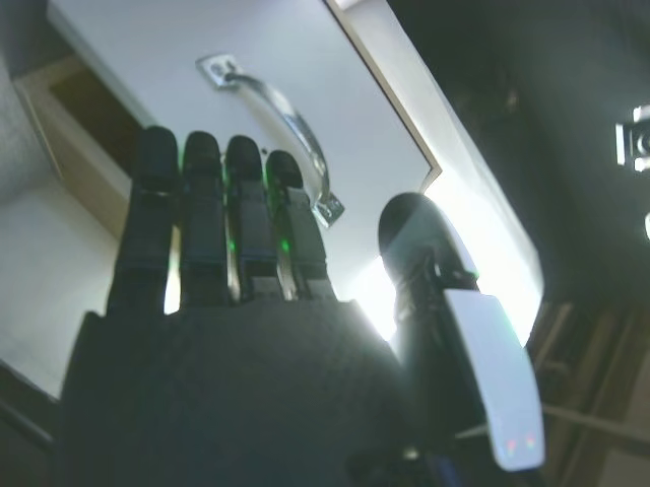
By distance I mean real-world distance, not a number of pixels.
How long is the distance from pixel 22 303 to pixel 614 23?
1.003m

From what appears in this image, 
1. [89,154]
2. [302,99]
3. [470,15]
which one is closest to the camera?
[89,154]

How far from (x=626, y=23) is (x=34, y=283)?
0.990 m

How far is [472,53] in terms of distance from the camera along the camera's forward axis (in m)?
0.704

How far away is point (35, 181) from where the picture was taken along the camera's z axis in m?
0.345

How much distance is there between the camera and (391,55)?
2.018 ft

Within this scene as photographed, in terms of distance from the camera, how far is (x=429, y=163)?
394mm

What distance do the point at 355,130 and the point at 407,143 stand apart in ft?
0.243

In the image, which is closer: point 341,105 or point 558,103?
point 341,105

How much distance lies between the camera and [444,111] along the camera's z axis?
0.693 m

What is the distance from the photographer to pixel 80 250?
38.6 centimetres

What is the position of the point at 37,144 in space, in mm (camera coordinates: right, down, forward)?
(-273, -111, 289)

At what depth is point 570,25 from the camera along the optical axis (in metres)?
0.575

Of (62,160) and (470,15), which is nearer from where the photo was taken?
(62,160)

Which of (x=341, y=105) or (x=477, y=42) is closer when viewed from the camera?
(x=341, y=105)

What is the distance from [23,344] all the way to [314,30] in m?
0.468

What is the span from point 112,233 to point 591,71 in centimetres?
88.5

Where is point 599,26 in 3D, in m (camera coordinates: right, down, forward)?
(0.501, -0.431, 0.549)

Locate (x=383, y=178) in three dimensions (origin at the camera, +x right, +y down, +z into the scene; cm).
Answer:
(6.3, -9.3, 35.9)

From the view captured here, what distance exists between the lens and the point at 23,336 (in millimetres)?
349

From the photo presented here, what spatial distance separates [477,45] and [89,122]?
78.1 centimetres

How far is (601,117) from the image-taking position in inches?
25.25

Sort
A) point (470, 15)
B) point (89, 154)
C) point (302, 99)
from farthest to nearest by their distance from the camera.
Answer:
point (470, 15), point (302, 99), point (89, 154)
